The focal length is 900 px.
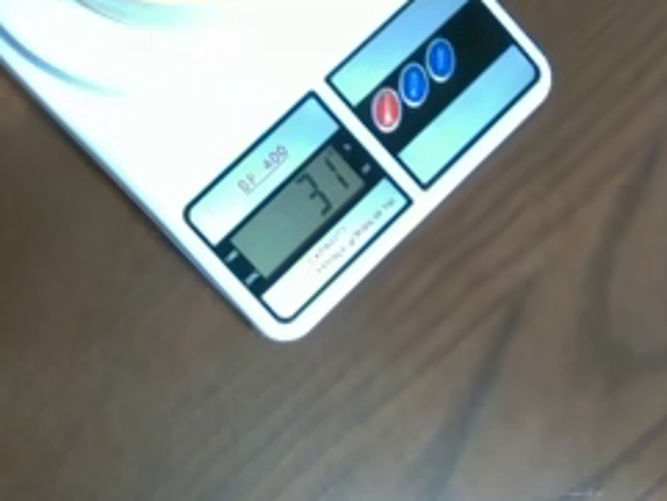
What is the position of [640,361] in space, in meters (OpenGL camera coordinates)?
(0.116, -0.044, -0.368)

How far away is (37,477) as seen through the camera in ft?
1.007

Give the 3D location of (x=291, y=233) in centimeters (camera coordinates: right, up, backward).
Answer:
(-1.6, 0.6, -32.9)

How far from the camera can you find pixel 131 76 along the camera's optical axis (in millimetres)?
313

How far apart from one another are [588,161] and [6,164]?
228mm

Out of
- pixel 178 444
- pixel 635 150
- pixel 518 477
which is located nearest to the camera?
pixel 178 444

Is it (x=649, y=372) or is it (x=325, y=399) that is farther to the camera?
(x=649, y=372)

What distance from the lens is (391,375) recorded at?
0.345 meters

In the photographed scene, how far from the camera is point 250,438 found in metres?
0.327

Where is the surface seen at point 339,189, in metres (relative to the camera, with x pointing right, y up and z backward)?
(0.001, 0.022, -0.337)

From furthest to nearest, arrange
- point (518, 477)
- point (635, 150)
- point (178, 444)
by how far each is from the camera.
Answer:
point (635, 150) → point (518, 477) → point (178, 444)

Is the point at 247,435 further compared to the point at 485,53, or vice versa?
the point at 485,53

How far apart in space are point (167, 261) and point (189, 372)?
0.043m

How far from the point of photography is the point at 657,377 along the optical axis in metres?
0.368

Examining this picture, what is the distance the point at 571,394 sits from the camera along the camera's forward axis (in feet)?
1.177

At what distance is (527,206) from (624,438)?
96mm

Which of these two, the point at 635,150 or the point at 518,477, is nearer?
the point at 518,477

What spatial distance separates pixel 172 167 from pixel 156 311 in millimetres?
54

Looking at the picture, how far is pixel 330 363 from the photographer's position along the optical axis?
0.340m

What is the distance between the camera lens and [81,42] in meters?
0.307

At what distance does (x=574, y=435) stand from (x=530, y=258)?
70 millimetres

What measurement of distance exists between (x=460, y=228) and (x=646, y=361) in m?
0.088

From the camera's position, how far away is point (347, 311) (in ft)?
1.135
